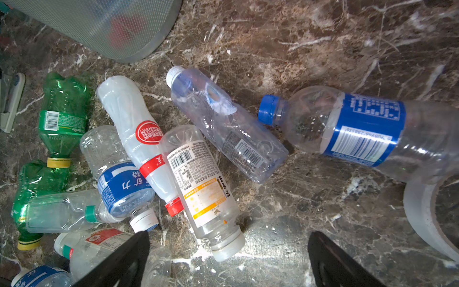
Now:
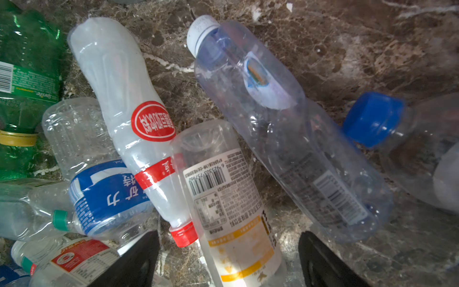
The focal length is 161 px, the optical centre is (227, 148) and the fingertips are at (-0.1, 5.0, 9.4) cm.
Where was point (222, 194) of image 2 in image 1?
[189, 165]
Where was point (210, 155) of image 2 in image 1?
[182, 144]
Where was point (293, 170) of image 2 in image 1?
[225, 143]
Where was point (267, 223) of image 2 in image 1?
[222, 183]
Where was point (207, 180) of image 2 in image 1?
[180, 158]
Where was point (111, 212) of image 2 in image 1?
[125, 193]
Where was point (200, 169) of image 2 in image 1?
[176, 153]
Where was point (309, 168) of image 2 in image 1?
[232, 140]
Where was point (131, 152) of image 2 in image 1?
[136, 153]
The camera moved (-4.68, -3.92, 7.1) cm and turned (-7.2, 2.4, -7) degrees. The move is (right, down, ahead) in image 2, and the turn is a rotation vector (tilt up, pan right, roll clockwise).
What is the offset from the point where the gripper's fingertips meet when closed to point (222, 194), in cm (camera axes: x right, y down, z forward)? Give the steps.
Same point in image 1: (189, 165)
Lens distortion: small
With the camera's turn undone = (189, 165) rotated by (7.2, -2.4, 7) degrees = (181, 140)
Disparity in y = 140 - 194 = -54 px
Pixels from centre = 140 - 148 = -8 px
Depth = (focal length · move down - pixels from centre · move ahead) / disparity = (161 · (-3.92) - (-8) · 7.1) / (-54) = (-631.12 - (-56.8)) / (-54) = -574.32 / (-54) = 10.6 cm
Right of the camera ≈ -0.4 cm
Down from the camera ≈ 2.8 cm
Offset = (right, down, depth) - fingertips = (-0.4, 2.8, 10.6) - (-0.1, 5.0, 9.4) = (-0.3, -2.2, 1.2) cm
Would closing now pinch that exact spot? no
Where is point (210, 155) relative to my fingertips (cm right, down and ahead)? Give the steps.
Same point in image 1: (182, 144)
Lens distortion: small
With the camera's turn undone = (182, 144) rotated by (7.2, -2.4, 7) degrees = (176, 117)
Disparity in y = 117 - 155 = -38 px
Pixels from centre = 117 - 148 = -31 px
Depth = (focal length · move down - pixels from centre · move ahead) / disparity = (161 · (-3.92) - (-31) · 7.1) / (-38) = (-631.12 - (-220.1)) / (-38) = -411.02 / (-38) = 10.8 cm
Right of the camera = (x - centre x) · depth / focal length = (210 - 227) · 10.8 / 161 = -1.1 cm
Down from the camera = (y - centre y) · depth / focal length = (155 - 148) · 10.8 / 161 = 0.5 cm
Offset = (right, down, depth) - fingertips = (-1.1, 0.5, 10.8) - (-0.1, 5.0, 9.4) = (-1.0, -4.5, 1.4) cm
Would closing now pinch that exact spot? no
